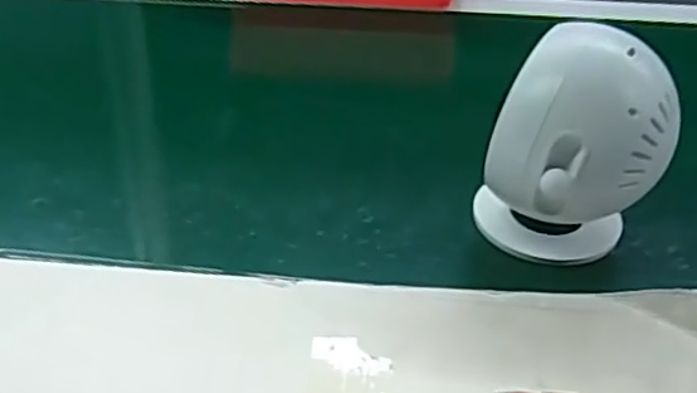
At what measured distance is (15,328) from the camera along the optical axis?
39.5cm

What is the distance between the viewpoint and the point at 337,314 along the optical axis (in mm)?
436

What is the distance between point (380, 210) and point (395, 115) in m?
0.387

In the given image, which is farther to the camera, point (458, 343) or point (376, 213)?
point (376, 213)

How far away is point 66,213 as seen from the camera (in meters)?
0.508

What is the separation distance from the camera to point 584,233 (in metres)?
0.509

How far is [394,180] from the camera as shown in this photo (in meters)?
0.922

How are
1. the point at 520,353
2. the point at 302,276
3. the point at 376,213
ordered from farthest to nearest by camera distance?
the point at 376,213 > the point at 302,276 > the point at 520,353

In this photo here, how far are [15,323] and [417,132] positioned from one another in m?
0.588

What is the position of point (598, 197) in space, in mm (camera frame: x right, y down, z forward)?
(138, 2, 440)

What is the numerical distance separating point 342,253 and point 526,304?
0.116m

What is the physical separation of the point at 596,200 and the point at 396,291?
0.405ft

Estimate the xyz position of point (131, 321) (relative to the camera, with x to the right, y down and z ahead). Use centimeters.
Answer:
(-12.1, 7.0, 41.5)

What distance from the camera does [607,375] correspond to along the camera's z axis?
41.1cm

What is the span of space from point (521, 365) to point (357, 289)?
4.07 inches

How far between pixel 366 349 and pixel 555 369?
0.101 m

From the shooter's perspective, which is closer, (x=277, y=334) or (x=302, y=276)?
(x=277, y=334)

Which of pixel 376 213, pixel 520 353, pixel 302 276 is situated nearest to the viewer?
pixel 520 353

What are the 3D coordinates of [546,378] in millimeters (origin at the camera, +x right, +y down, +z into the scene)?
(105, 98, 411)

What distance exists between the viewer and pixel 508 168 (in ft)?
1.460

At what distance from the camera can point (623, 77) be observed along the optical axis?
0.427 meters

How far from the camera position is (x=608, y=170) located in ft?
1.409
